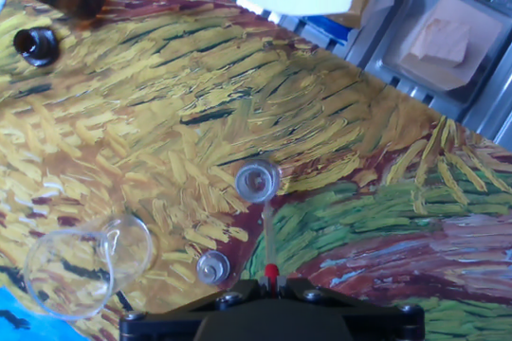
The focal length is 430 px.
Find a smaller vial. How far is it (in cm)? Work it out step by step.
Pixel: (212, 264)
Opposite edges: (213, 251), (213, 284)
Size in pixels = 284 - 251 = 33 px
Physical size ~ 3.7 cm
Depth = focal length * physical size / size in pixels = 430 * 3.7 / 33 = 48.2 cm
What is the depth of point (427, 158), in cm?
46.2
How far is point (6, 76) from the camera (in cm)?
49.5
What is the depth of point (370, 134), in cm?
46.6
